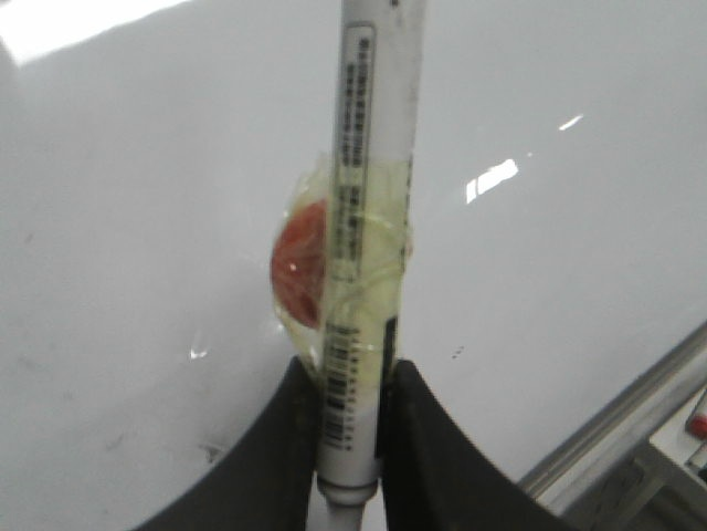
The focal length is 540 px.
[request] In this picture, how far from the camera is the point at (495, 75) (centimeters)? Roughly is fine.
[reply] Around 20 cm.
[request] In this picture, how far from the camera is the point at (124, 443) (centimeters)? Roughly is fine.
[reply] Around 14 cm.
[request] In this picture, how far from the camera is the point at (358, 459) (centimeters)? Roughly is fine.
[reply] Around 10 cm.
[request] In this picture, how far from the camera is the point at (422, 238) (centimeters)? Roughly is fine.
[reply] Around 18 cm.
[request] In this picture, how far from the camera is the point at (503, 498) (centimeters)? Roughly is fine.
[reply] Around 7 cm.
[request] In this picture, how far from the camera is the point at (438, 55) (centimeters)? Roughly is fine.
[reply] Around 19 cm.
